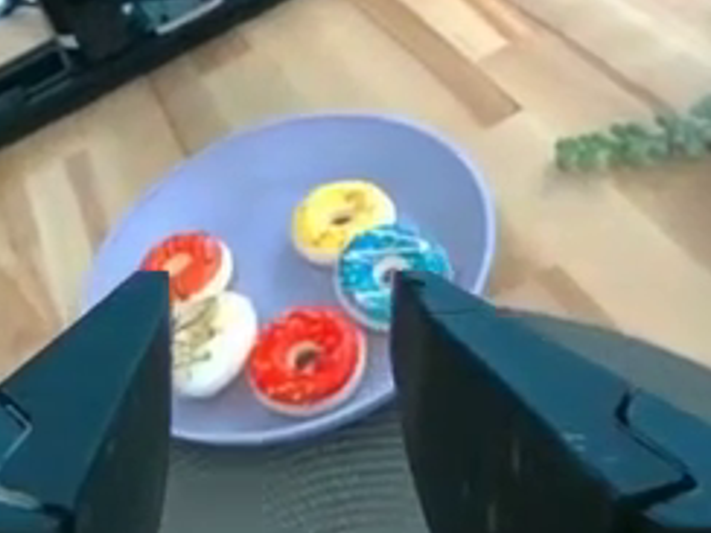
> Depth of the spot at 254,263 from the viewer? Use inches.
18.5 inches
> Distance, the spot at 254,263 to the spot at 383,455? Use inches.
5.0 inches
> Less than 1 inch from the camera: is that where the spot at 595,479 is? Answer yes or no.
No
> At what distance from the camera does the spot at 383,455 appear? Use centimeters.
38.5 centimeters
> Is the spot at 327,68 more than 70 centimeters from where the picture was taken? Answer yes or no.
No
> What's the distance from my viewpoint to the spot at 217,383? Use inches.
16.0 inches
